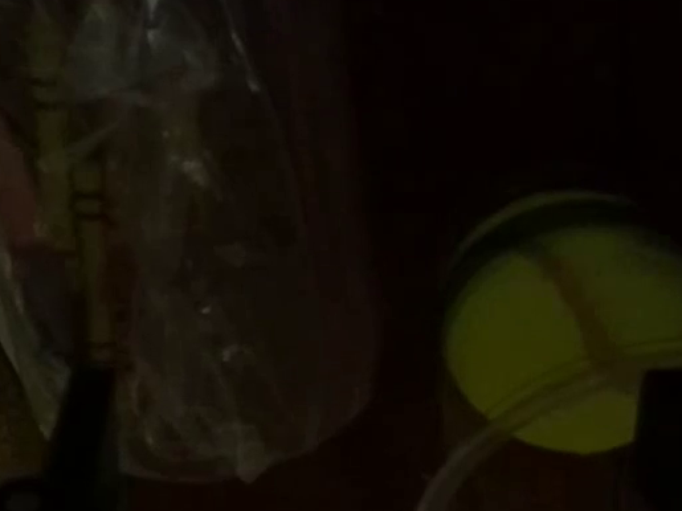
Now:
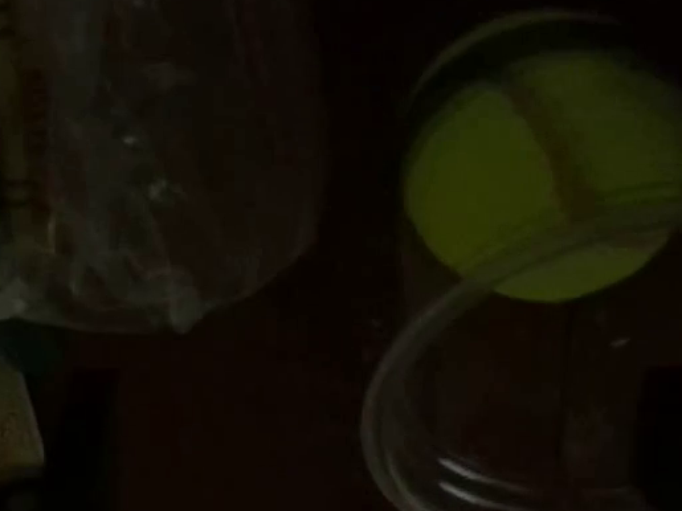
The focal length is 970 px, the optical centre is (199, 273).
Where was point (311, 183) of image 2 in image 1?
[367, 347]
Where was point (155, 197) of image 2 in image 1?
[227, 360]
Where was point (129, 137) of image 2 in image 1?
[205, 307]
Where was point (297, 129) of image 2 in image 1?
[354, 299]
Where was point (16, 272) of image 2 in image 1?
hidden
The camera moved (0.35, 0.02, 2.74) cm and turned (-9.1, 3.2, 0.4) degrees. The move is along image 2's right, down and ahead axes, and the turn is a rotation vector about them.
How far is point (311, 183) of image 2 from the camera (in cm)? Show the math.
In image 1: (367, 347)
Lens distortion: small
With the camera's turn undone = (367, 347) rotated by (9.1, -3.2, -0.4) degrees = (312, 192)
Parallax in y = 192 − 183 = 9 px, too small to triangulate
Depth ≈ 25.4 cm
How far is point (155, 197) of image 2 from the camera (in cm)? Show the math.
In image 1: (227, 360)
Lens distortion: small
With the camera's turn undone = (227, 360) rotated by (9.1, -3.2, -0.4) degrees = (173, 206)
Parallax in x = 173 − 155 = 18 px
Pixels from centre = 173 − 199 = -26 px
Depth = (focal length × move right − pixels from centre × move ahead) ÷ parallax = (970 × 0.35 − (-26) × 2.74) ÷ 18 = (339.5 − (-71.24)) ÷ 18 = 410.74 ÷ 18 = 22.8 cm
